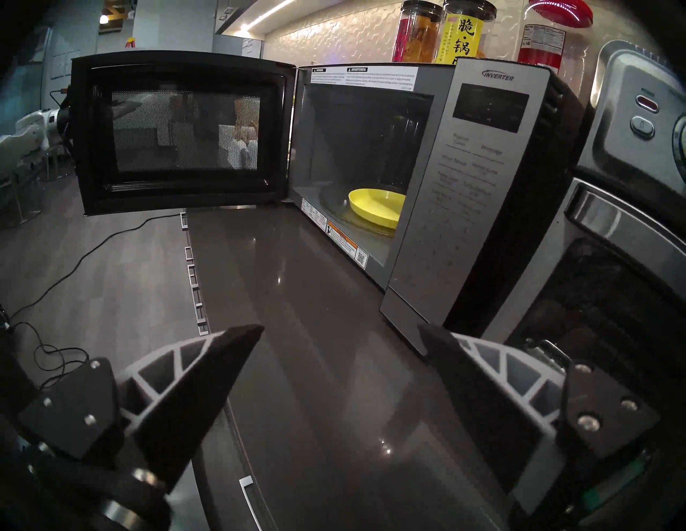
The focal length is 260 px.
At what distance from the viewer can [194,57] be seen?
0.387 meters

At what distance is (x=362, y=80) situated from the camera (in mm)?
354

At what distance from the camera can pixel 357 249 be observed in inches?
16.93

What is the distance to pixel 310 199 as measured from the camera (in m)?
0.569

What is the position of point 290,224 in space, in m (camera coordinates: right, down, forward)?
(-0.105, -0.074, 0.553)

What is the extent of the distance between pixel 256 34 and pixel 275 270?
1.955 meters

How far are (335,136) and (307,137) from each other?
7.2cm

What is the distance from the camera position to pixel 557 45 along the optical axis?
280 millimetres

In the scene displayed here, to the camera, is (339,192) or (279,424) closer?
(279,424)

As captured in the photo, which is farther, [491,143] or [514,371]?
[491,143]

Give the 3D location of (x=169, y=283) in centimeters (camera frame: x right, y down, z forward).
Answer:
(-106.0, 14.7, 153.6)

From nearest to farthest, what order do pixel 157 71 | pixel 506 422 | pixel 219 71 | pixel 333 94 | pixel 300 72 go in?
pixel 506 422, pixel 157 71, pixel 219 71, pixel 300 72, pixel 333 94

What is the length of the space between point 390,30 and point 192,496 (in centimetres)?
158.1

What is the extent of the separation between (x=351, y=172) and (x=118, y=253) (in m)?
1.916

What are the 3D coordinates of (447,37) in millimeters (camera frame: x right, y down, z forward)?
(182, -374, 375)

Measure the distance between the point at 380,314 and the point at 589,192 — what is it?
0.274m

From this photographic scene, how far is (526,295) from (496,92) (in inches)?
6.27

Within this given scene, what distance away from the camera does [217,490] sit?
2.309 feet

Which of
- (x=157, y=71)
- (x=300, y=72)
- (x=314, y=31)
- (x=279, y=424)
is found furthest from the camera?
(x=314, y=31)

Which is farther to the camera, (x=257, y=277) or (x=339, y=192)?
(x=339, y=192)

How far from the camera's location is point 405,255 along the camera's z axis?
289mm

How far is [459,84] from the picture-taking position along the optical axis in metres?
0.202

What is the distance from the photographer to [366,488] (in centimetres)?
18.1
